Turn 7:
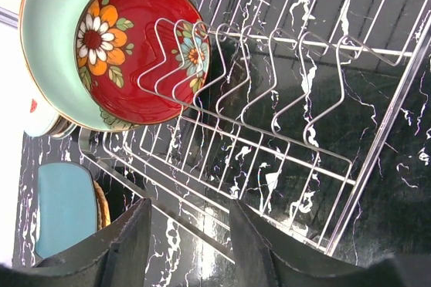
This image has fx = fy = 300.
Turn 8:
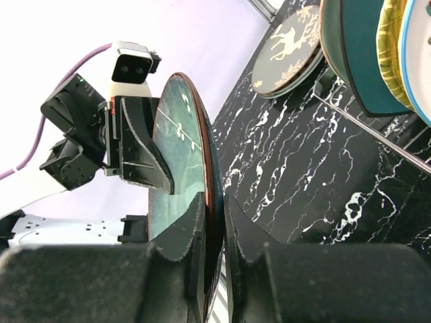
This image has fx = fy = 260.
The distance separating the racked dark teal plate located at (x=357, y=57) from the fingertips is 24.1 cm.
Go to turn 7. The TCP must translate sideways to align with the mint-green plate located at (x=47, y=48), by 14.2 cm to the left.
